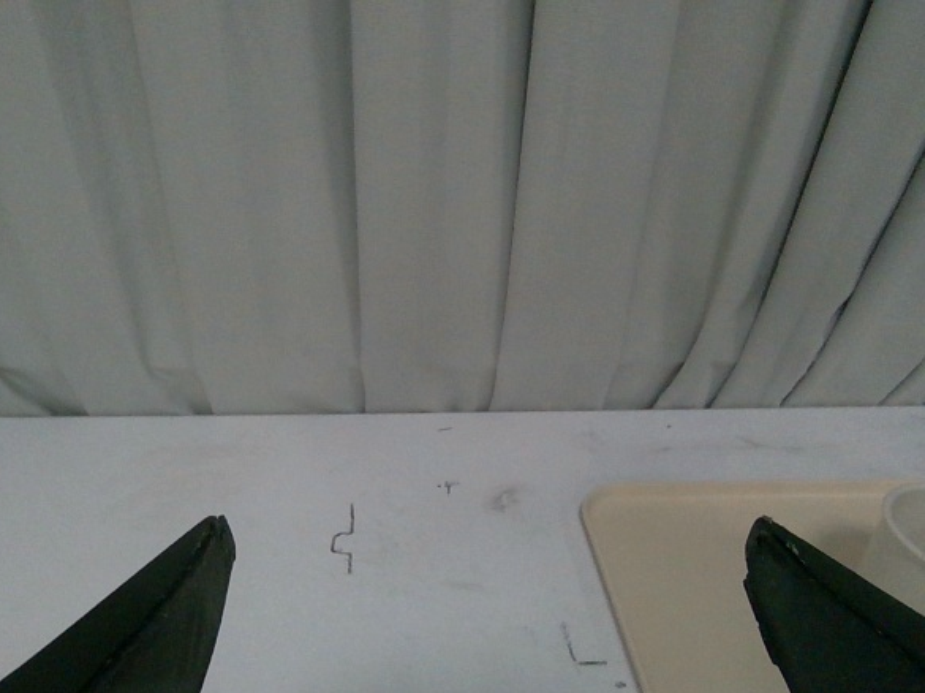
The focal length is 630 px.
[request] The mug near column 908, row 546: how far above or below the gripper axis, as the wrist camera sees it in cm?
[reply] down by 16.4
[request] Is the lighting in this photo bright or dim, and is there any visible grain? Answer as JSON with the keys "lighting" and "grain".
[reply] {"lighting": "dim", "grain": true}
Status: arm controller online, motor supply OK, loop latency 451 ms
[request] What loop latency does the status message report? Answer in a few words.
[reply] 451 ms
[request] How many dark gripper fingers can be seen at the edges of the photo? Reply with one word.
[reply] Two
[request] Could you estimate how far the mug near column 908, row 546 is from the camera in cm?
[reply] 32.6
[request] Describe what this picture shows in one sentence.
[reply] Two dark gripper fingers reach in over a white surface with a few dark pen-like marks, with a beige tray and part of a pale cup on the right and a grey curtain behind.
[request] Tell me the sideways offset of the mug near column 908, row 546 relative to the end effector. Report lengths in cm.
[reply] right by 24.7
